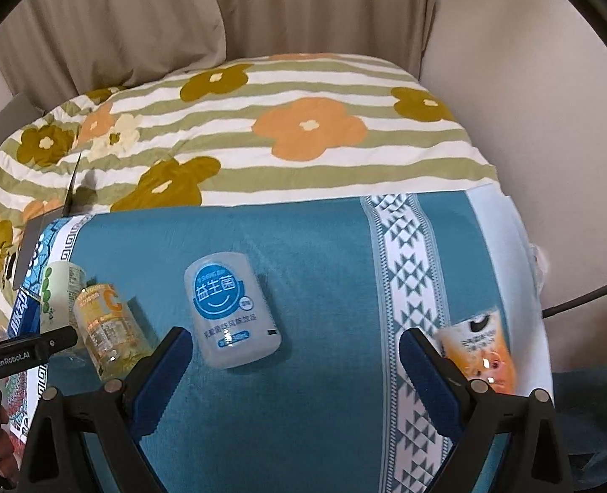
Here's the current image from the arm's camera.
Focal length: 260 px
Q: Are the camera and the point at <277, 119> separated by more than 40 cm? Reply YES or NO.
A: YES
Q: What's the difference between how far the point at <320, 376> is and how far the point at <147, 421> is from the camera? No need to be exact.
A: about 14 cm
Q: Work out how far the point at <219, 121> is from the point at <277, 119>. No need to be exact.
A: about 17 cm
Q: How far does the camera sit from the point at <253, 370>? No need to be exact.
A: about 20 cm
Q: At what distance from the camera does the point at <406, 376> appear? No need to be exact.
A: about 19 cm
